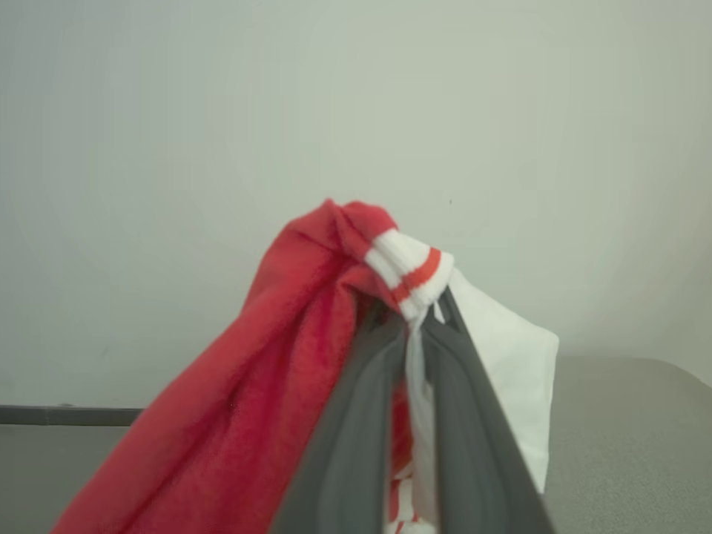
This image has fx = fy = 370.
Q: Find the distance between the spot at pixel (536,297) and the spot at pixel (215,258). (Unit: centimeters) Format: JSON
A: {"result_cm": 69.0}
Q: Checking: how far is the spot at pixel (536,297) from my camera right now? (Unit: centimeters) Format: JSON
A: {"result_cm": 80.7}
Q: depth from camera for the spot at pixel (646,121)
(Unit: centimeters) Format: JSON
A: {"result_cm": 68.4}
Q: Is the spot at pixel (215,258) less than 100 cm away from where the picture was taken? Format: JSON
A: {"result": true}
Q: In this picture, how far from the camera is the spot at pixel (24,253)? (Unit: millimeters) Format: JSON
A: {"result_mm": 668}
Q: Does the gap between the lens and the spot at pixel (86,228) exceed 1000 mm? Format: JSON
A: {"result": false}
